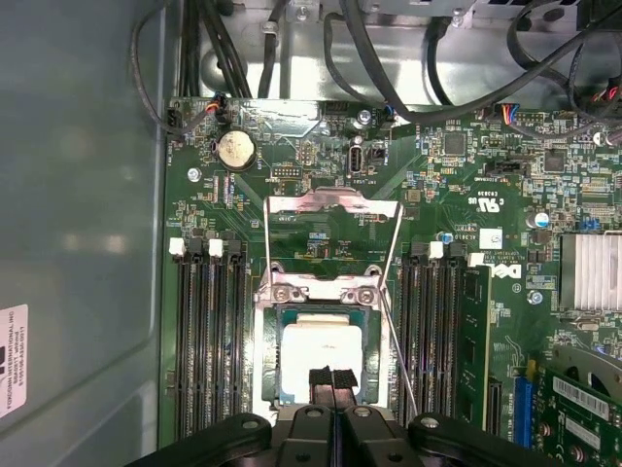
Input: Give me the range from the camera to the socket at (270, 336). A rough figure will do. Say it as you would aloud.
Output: Twenty-two centimetres
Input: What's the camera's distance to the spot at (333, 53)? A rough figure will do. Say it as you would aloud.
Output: Twenty-three centimetres
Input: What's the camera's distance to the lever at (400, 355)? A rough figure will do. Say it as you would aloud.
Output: Twenty-two centimetres
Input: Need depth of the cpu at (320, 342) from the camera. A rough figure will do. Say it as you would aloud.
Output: Twenty-one centimetres
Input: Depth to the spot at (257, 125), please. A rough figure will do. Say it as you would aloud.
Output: Twenty-two centimetres
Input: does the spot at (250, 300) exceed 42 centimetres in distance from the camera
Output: No
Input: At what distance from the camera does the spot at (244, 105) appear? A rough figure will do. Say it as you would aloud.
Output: Twenty-two centimetres
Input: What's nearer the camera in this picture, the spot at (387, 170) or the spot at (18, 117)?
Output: The spot at (18, 117)
